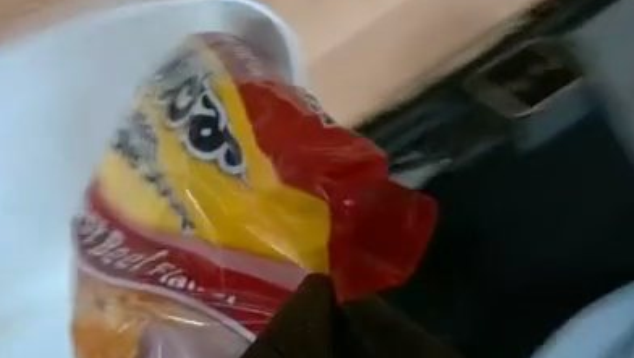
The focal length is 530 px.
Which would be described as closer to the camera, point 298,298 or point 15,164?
point 298,298

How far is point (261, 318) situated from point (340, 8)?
0.201 meters

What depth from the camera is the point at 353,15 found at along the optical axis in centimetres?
27.5

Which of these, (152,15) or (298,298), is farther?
(152,15)

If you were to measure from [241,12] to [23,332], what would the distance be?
0.209 m

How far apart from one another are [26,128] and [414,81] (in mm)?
210

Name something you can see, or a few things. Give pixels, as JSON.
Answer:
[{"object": "red-and-yellow noodle packet", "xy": [224, 213]}]

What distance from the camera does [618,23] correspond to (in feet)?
1.106

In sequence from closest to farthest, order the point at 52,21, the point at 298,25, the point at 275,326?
the point at 275,326 < the point at 52,21 < the point at 298,25

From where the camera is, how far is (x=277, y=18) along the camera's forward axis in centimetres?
24.0

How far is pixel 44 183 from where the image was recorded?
0.791 feet

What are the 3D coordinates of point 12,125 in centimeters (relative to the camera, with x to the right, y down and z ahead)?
(-13.5, -2.4, 22.2)

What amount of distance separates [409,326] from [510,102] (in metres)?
0.232

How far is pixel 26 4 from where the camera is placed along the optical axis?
0.663 feet

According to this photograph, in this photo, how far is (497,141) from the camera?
29.4cm

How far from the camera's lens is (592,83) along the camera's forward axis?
0.283 meters

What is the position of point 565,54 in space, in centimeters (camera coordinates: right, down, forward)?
(13.1, -6.6, 29.0)

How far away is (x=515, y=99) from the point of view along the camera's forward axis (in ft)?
0.935
